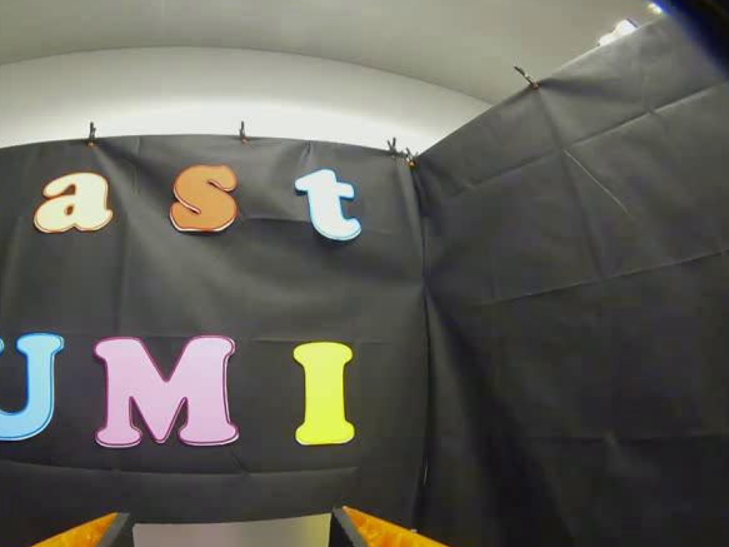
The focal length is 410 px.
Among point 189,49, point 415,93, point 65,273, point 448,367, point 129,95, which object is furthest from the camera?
point 415,93

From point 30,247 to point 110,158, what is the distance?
41.9cm

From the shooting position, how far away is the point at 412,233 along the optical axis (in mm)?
1352

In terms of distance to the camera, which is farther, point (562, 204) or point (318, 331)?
point (318, 331)

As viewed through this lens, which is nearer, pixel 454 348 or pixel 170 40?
pixel 454 348

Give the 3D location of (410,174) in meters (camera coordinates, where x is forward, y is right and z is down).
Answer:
(1.469, 0.187, -0.413)

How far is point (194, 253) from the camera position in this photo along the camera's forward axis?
3.456ft

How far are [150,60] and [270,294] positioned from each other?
1.662m

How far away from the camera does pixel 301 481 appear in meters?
0.912

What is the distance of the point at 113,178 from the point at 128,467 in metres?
0.959

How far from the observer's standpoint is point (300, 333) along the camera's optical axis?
1074 millimetres

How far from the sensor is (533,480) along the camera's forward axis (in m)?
0.800

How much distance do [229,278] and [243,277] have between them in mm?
38

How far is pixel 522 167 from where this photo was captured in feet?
3.407

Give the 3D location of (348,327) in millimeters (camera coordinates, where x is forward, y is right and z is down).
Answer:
(1137, -44, 170)

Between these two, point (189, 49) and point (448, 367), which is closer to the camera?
point (448, 367)

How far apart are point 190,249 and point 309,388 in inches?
21.34

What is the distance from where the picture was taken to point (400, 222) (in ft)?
4.460

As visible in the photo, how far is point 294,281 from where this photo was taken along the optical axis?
44.67 inches

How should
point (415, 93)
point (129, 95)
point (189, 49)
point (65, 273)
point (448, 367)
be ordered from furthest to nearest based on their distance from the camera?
point (415, 93), point (189, 49), point (129, 95), point (448, 367), point (65, 273)

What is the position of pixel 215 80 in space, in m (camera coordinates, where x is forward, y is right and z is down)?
(1.715, -0.616, -1.114)

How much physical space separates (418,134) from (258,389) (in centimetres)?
170.2

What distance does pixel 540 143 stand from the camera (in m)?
0.982
